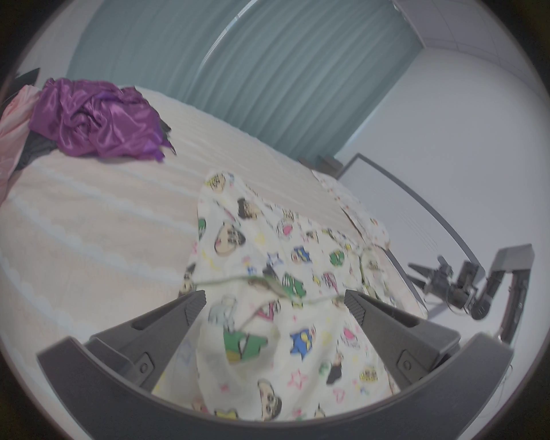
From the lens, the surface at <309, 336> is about 162 mm away.
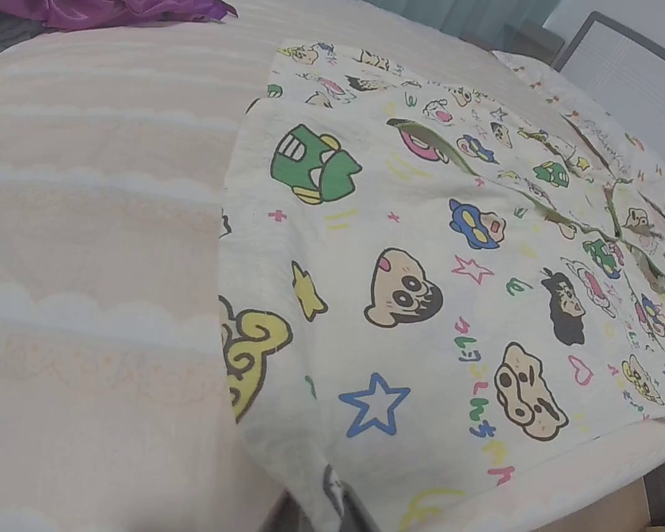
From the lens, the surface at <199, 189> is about 156 mm away.
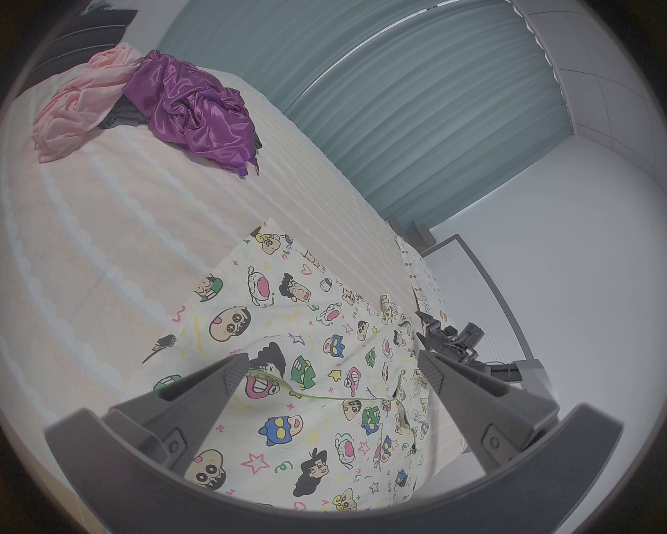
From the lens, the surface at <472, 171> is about 1256 mm away.
